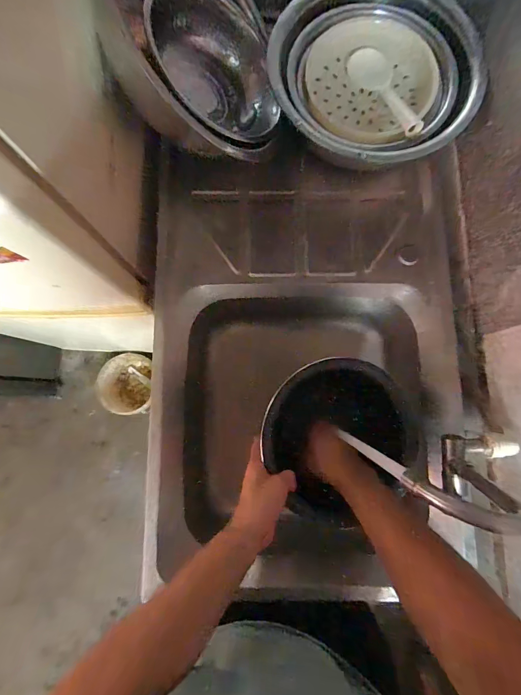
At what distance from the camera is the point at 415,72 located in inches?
22.56

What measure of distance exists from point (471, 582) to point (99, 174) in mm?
681

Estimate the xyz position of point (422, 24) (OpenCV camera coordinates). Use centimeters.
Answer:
(26.8, -53.4, 54.3)

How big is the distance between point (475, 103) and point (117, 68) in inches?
21.02

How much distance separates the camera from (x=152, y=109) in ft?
1.655

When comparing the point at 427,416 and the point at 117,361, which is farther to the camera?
the point at 117,361

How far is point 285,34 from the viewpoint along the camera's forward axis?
52.9cm

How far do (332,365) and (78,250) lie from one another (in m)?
0.374

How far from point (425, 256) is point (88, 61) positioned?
56.6 centimetres

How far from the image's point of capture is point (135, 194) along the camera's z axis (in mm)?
552

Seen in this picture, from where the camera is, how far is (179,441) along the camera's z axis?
564mm

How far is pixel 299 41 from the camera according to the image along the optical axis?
1.758 ft

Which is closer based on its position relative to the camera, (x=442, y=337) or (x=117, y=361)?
(x=442, y=337)

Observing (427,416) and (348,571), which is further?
(427,416)

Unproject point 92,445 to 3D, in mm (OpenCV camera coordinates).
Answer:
(-658, 384, 1349)

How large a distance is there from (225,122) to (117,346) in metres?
0.761

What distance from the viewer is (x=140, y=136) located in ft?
1.698

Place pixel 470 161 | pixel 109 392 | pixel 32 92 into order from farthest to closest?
pixel 109 392 → pixel 470 161 → pixel 32 92

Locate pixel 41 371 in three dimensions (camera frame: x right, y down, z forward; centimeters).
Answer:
(-81.9, 9.0, 128.7)

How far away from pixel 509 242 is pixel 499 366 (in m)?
0.179

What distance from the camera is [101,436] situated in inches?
53.11

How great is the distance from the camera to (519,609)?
0.469 metres

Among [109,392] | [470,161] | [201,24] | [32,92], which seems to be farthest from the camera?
[109,392]
